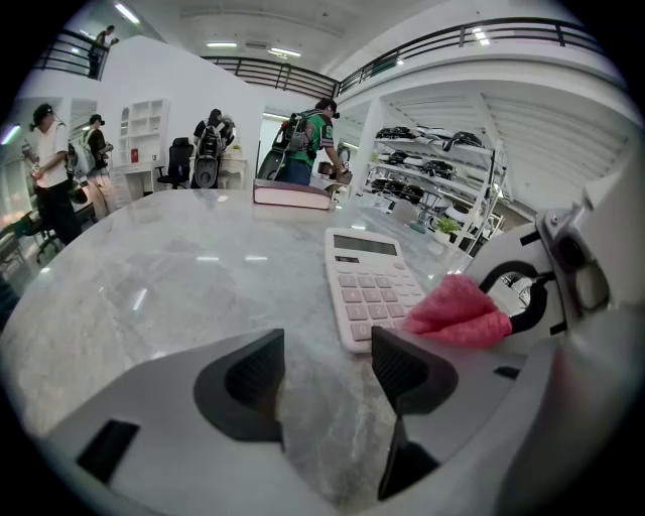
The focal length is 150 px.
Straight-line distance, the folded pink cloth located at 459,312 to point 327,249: 143 mm.
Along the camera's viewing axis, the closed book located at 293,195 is 396 mm out.
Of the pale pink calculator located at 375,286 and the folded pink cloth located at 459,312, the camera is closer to the folded pink cloth.
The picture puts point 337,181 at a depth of 1882 mm.
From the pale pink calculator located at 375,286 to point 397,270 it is 55 mm.
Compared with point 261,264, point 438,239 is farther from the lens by 333 mm.
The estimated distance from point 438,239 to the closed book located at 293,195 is 543 mm.
